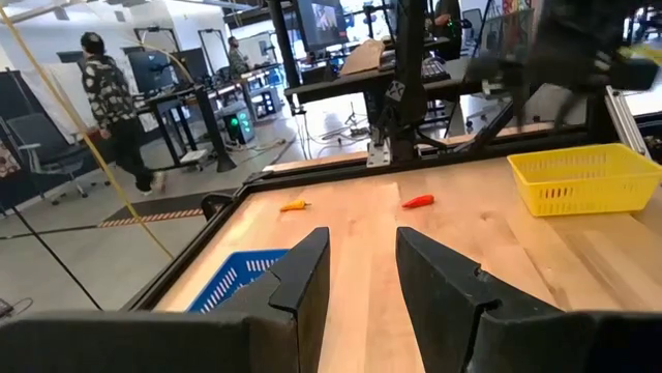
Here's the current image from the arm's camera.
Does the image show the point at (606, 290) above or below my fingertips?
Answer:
below
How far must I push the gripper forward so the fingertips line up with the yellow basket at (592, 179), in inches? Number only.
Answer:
11.6
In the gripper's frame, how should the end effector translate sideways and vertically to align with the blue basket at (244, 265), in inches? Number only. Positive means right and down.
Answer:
-5.0, 7.2
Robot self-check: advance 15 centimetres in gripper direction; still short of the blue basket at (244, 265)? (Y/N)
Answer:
Y
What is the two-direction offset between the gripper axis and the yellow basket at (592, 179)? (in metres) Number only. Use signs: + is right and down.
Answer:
0.309, 0.073
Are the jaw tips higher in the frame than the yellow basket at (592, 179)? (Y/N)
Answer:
N
